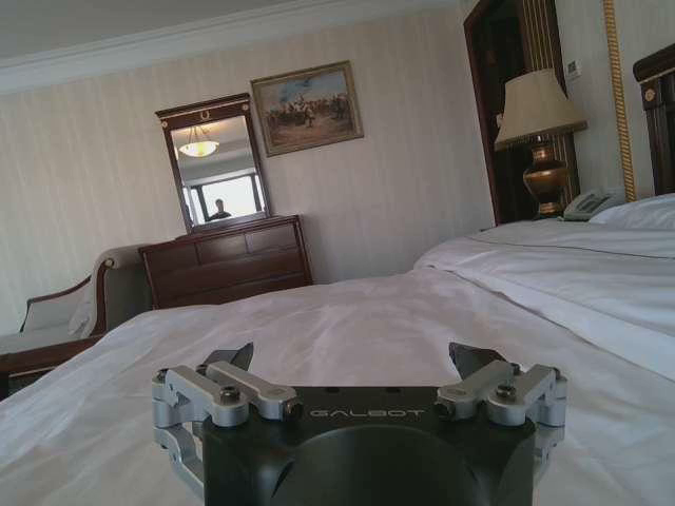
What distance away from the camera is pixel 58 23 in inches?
108.78

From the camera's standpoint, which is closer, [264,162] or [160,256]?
[160,256]

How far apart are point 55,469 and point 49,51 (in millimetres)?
3633

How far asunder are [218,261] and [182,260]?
9.81 inches

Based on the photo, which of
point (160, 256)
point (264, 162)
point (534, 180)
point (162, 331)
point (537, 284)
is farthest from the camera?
point (264, 162)

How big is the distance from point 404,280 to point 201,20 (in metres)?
2.863

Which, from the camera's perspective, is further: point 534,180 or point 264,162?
point 264,162

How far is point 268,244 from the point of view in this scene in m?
2.878

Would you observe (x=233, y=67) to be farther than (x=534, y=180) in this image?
Yes

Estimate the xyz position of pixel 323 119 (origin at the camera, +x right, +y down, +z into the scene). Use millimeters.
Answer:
(-75, -1070, 3249)

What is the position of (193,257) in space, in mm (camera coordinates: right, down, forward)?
(-968, 15, 2872)

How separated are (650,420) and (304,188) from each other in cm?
306.3

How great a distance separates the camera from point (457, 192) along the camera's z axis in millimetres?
3338

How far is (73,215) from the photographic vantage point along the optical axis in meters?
3.284

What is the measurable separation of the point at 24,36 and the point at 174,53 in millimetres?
966

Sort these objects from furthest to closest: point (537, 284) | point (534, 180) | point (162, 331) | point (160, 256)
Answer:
point (160, 256) > point (534, 180) > point (162, 331) > point (537, 284)

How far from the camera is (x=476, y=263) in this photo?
98.0cm

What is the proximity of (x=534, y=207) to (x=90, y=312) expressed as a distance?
3.273 m

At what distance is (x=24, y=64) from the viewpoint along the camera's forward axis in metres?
3.144

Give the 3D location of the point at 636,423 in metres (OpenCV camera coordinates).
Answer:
(0.271, 0.150, 0.366)

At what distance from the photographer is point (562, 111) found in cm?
192.0

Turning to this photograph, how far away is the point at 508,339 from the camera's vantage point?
602mm

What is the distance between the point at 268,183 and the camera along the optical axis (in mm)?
3297
